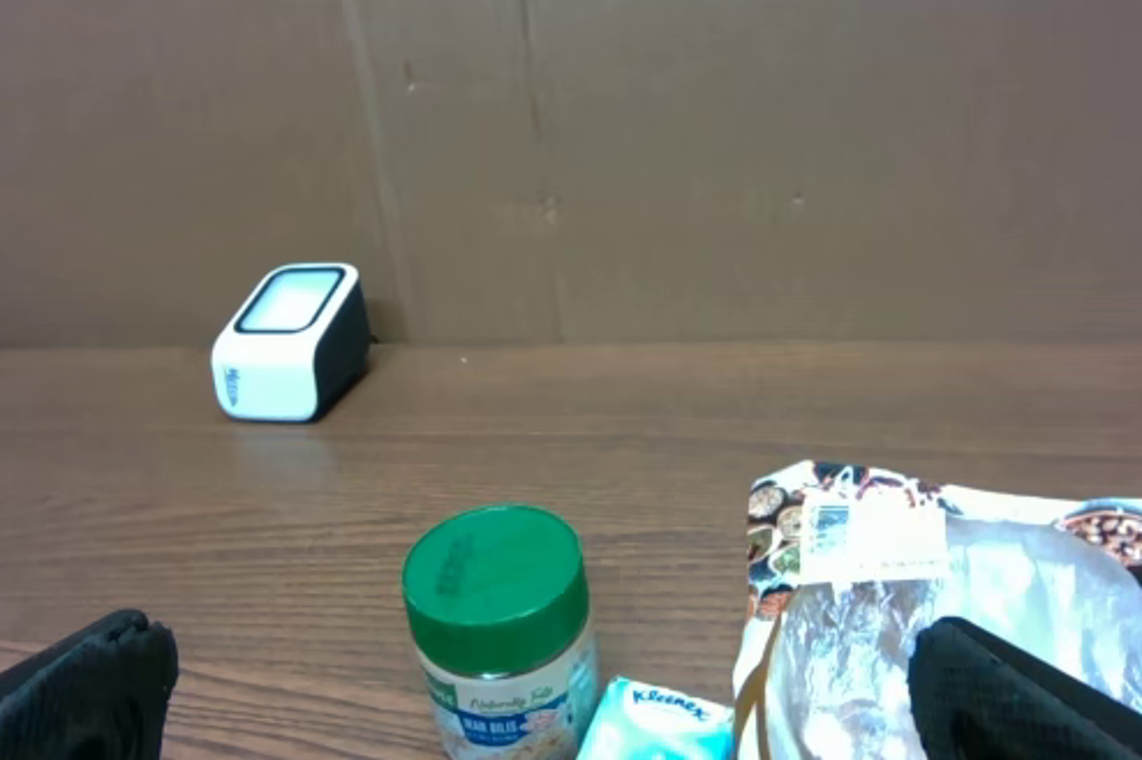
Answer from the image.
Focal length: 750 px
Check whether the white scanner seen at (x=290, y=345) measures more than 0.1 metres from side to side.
Yes.
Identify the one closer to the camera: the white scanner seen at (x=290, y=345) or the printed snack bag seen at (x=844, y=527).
The printed snack bag.
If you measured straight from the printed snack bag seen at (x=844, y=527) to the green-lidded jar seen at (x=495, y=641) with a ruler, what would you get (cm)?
13.2 centimetres.
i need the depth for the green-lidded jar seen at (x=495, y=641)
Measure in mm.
246 millimetres.
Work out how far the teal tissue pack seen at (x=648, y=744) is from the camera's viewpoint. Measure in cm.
25.8 centimetres.
